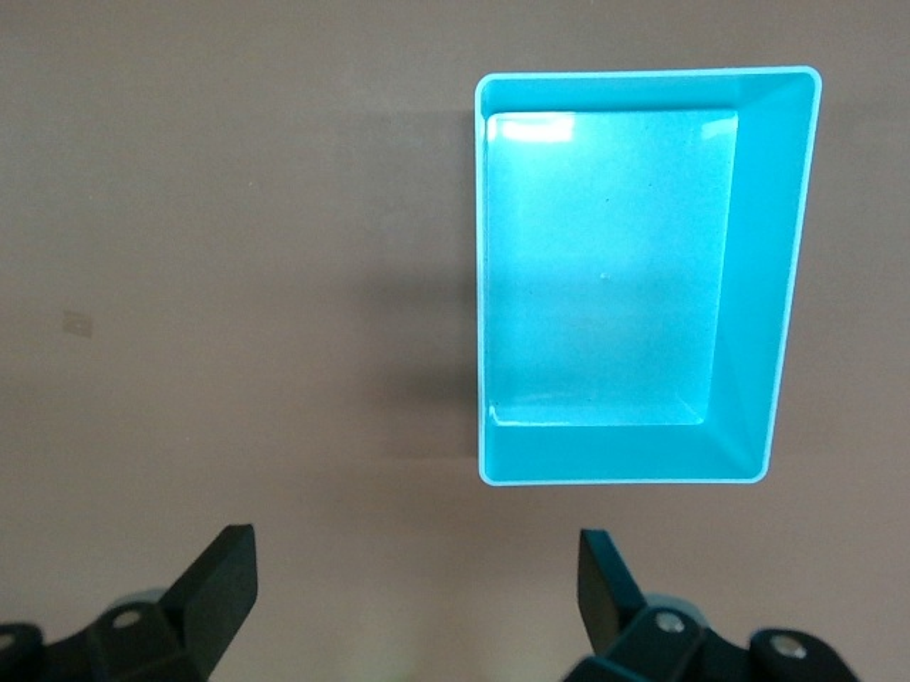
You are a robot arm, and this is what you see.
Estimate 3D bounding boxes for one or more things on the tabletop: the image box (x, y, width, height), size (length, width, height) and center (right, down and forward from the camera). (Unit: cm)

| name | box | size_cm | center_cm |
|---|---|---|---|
| blue plastic bin | [475, 67, 345, 418] | [32.3, 24.2, 9.4] | [14.1, -4.8, 47.2] |

